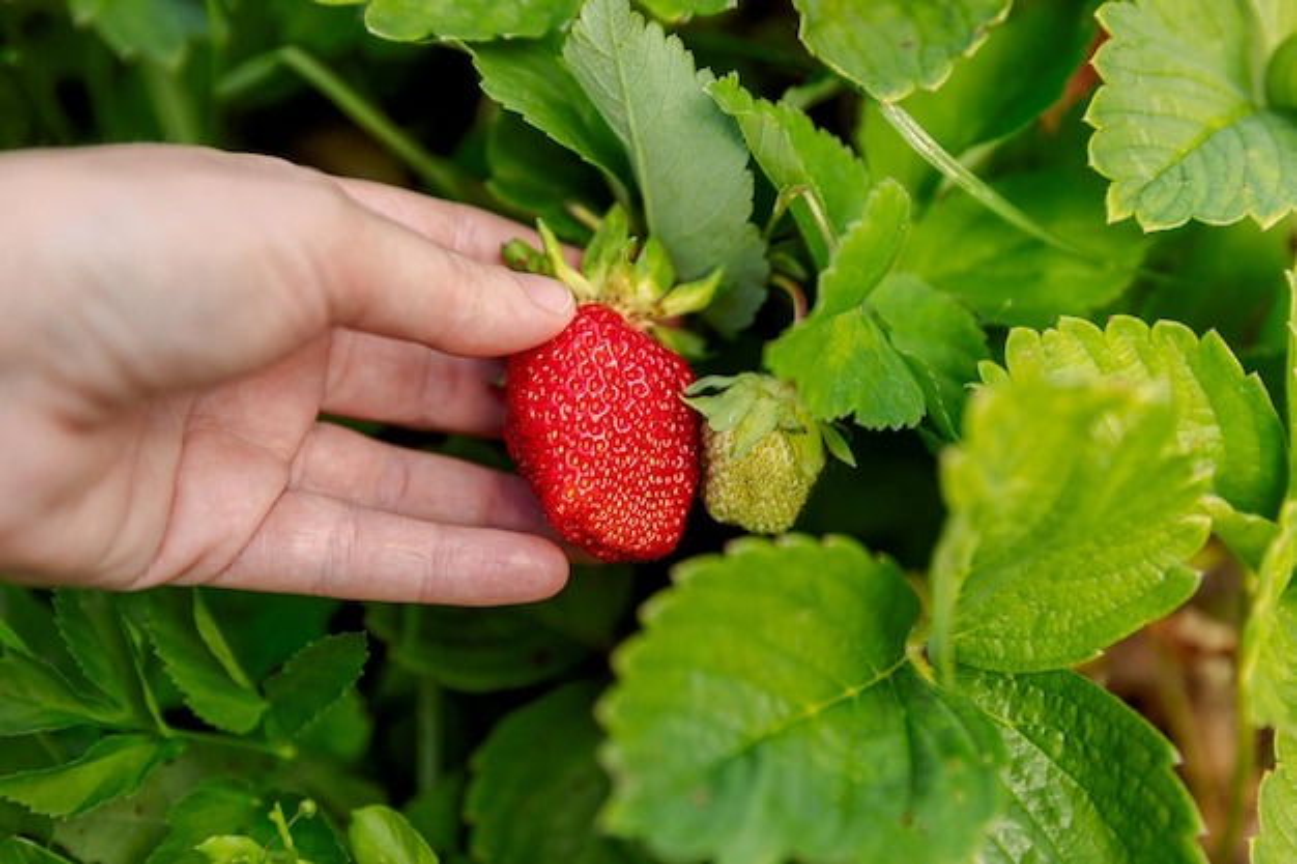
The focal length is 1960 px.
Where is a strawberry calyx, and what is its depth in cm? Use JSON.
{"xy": [624, 278], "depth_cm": 34.9}
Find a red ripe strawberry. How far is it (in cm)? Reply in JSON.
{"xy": [606, 436], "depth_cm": 33.4}
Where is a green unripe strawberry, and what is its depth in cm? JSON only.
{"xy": [759, 450], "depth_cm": 33.2}
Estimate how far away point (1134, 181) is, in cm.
34.1
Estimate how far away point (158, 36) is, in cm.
38.9
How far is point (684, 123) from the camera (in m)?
0.336
